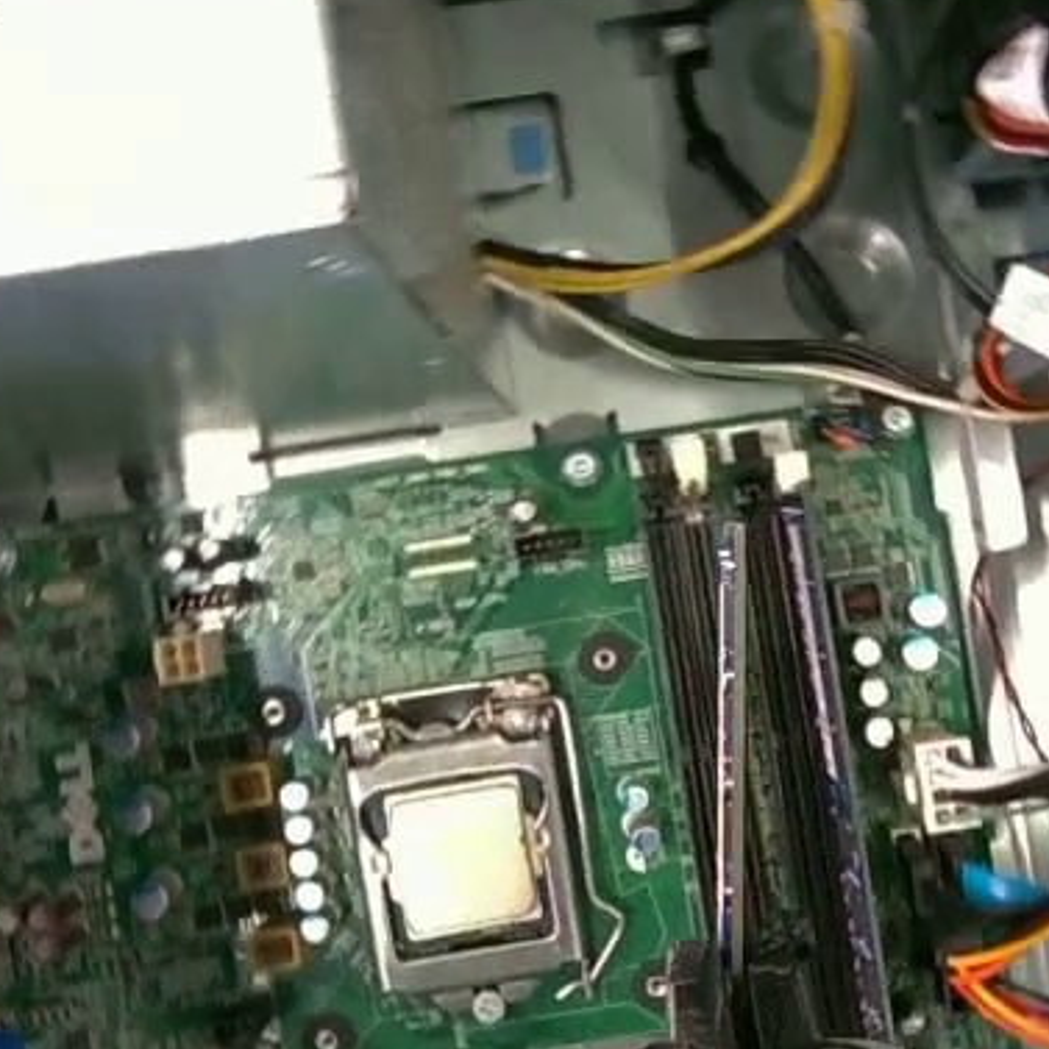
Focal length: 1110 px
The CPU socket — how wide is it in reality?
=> 4.8 centimeters
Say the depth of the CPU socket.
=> 24.4 centimeters
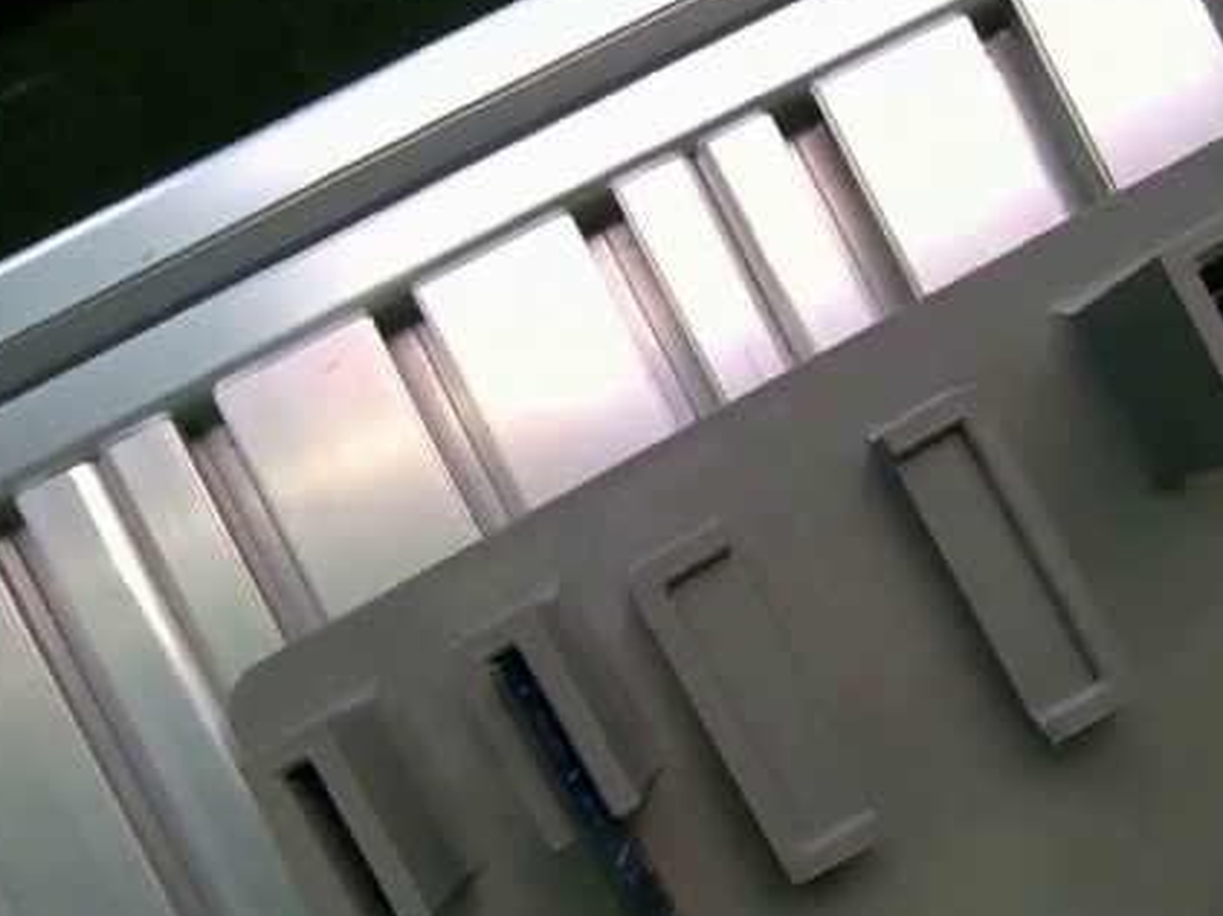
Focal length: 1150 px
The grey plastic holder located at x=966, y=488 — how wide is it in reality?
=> 1.8 centimeters
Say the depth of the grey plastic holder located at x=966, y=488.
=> 18.8 centimeters
